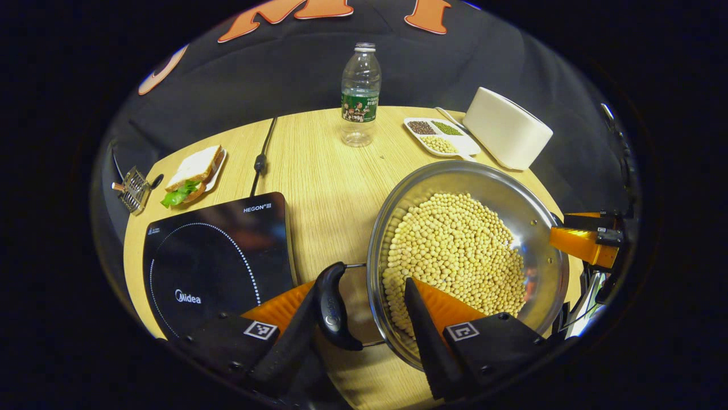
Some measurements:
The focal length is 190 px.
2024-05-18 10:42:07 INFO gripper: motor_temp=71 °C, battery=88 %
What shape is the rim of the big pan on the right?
The rim of the pan is round.
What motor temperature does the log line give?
71 °C
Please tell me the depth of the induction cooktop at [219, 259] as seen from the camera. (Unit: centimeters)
Around 13.3 centimeters.
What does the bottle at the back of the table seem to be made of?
Clear plastic
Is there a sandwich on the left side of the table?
Yes, there is.
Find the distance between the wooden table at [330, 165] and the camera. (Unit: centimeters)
Around 28.7 centimeters.
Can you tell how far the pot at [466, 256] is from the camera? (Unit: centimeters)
Around 19.0 centimeters.
